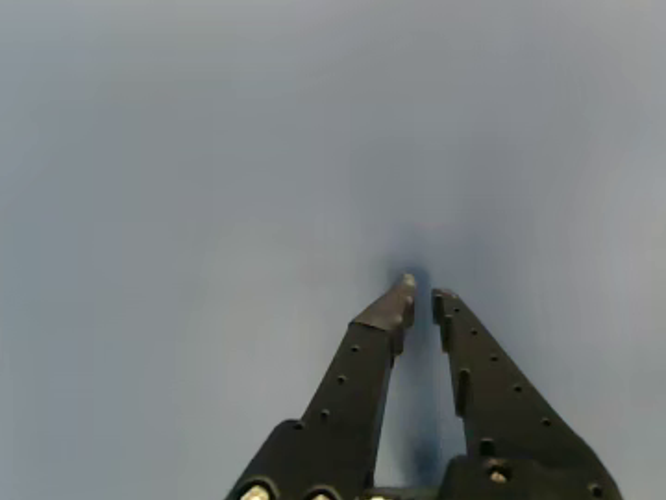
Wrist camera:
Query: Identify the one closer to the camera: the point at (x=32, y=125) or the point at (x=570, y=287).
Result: point at (x=570, y=287)
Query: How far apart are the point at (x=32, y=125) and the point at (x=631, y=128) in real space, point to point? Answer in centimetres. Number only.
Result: 22.4
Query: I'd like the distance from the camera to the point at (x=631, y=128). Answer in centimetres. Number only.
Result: 14.4
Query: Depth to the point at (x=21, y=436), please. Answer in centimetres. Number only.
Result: 19.4
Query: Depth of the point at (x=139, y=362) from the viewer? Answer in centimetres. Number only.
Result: 18.4
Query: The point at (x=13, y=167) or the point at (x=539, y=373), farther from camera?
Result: point at (x=13, y=167)
